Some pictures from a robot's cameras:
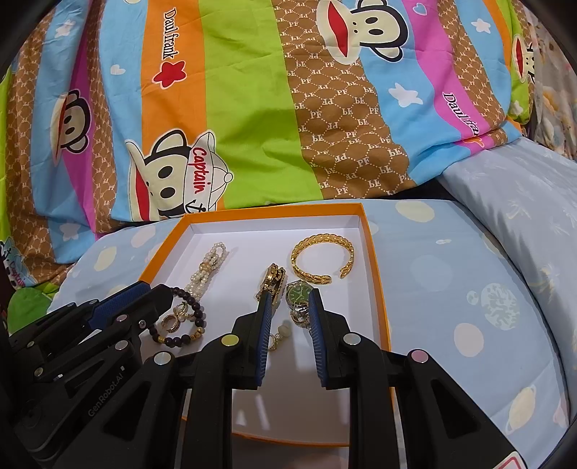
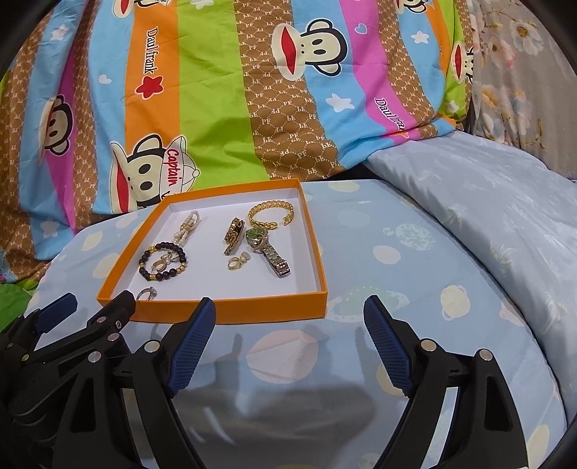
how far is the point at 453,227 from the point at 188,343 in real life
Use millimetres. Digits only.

286

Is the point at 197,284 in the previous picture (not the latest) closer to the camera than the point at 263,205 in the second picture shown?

Yes

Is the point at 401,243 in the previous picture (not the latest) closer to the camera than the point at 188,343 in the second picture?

No

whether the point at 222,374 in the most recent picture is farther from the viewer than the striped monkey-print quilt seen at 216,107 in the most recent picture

No

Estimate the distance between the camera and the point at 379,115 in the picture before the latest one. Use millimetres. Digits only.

308

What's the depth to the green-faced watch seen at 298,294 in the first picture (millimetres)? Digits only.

173

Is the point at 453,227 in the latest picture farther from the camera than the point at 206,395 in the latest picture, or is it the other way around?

point at 453,227 in the latest picture

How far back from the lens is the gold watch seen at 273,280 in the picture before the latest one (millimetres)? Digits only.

184

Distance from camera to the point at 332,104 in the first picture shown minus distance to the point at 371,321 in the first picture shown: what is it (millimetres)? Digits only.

148

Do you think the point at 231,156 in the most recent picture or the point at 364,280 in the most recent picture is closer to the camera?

point at 364,280 in the most recent picture

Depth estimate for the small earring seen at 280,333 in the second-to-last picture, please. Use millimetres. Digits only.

157

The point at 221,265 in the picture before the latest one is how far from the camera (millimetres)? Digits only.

222

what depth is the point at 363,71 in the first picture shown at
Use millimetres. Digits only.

302

